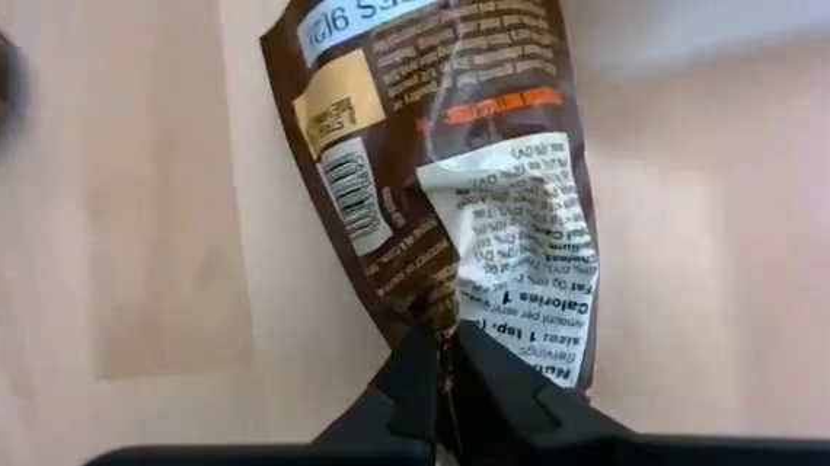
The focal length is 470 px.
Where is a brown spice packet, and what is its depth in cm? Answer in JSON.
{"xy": [434, 162], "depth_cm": 9.9}
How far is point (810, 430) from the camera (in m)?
0.136
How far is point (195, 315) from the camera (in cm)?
14.1
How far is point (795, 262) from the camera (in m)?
0.139
